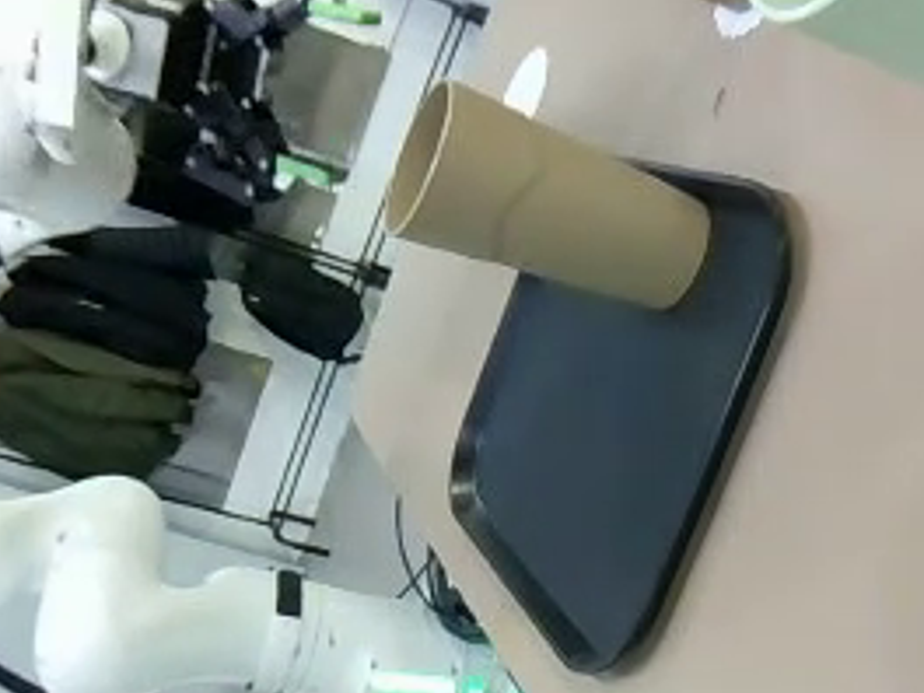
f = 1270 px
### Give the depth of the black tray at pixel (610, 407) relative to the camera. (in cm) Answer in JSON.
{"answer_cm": 71.5}

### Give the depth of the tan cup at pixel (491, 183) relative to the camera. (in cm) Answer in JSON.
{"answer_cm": 60.3}

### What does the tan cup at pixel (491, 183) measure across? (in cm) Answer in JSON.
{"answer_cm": 6.9}

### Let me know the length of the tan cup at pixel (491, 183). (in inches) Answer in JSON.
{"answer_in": 6.6}

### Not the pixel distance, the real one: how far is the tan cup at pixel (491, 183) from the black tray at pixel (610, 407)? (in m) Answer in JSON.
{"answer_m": 0.166}

